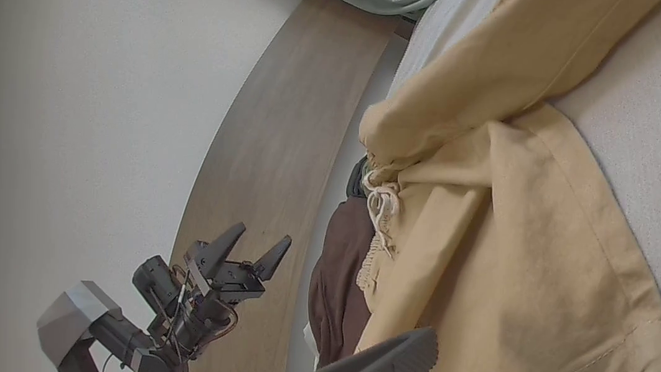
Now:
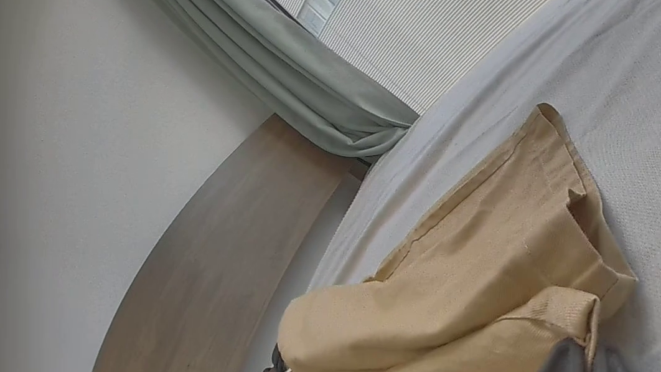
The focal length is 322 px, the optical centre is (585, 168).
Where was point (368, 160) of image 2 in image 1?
[413, 17]
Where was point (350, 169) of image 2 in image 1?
[395, 29]
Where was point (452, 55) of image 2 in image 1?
out of view
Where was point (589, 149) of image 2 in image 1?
out of view
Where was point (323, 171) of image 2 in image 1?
[371, 32]
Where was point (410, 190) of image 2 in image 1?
[473, 2]
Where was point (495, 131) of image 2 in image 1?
out of view
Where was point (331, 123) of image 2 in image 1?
out of view
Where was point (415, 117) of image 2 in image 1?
out of view
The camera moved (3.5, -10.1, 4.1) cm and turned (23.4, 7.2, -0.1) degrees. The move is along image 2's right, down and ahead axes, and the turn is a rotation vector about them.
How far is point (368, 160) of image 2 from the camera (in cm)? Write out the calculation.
In image 1: (413, 17)
Lens distortion: too large to triangulate
Depth by eye ≈ 116.6 cm
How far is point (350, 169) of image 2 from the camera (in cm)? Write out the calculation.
In image 1: (395, 29)
Lens distortion: too large to triangulate
Depth by eye ≈ 112.5 cm
